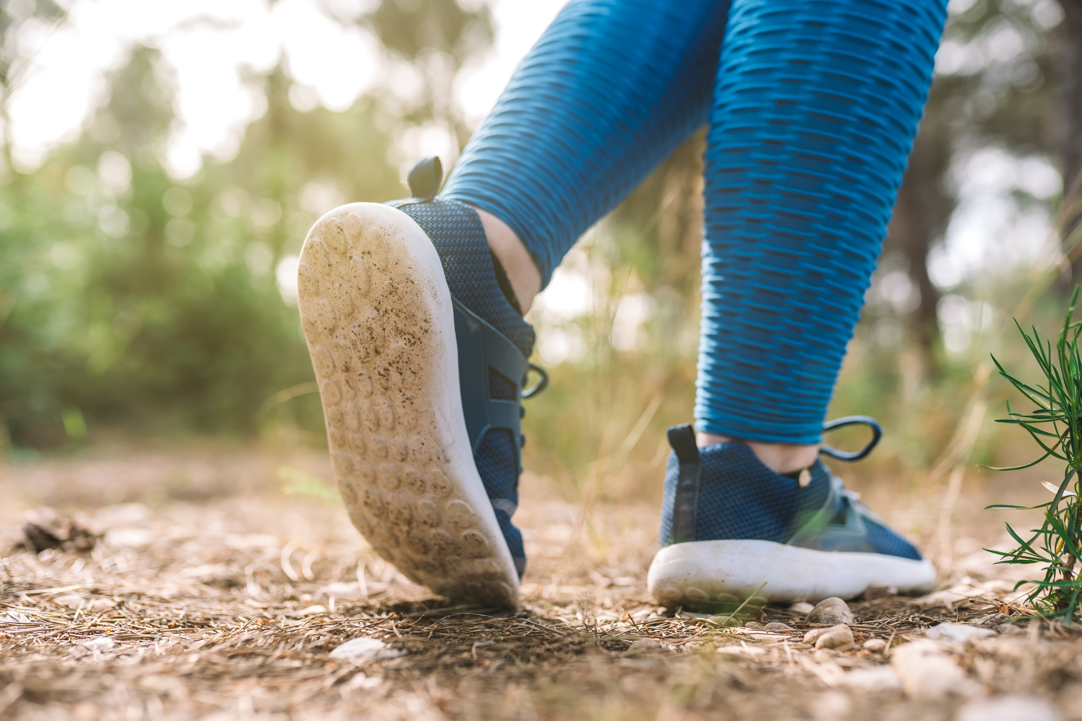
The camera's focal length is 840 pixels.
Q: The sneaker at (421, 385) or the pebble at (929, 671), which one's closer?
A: the pebble
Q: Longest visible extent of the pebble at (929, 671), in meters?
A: around 0.042 meters
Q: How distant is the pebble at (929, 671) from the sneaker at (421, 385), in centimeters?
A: around 31.3 centimeters
